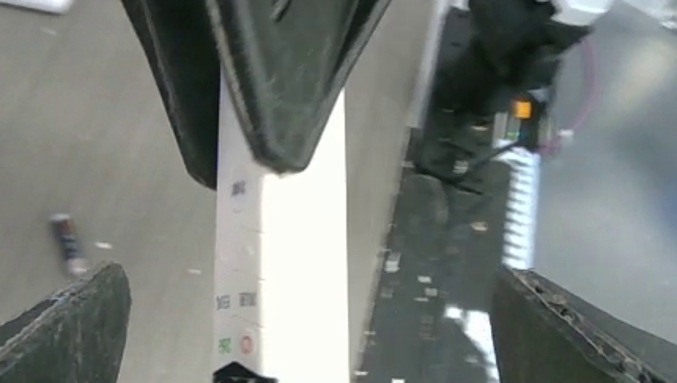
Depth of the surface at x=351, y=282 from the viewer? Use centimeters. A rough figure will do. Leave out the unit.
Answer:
51
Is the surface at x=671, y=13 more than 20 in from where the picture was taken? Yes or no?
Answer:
Yes
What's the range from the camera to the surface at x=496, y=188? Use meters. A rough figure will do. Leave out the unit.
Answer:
0.60
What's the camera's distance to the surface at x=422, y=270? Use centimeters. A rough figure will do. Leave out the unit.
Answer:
53
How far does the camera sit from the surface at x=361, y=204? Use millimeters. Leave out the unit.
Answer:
540
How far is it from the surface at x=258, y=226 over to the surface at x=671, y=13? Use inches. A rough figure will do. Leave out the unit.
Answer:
32
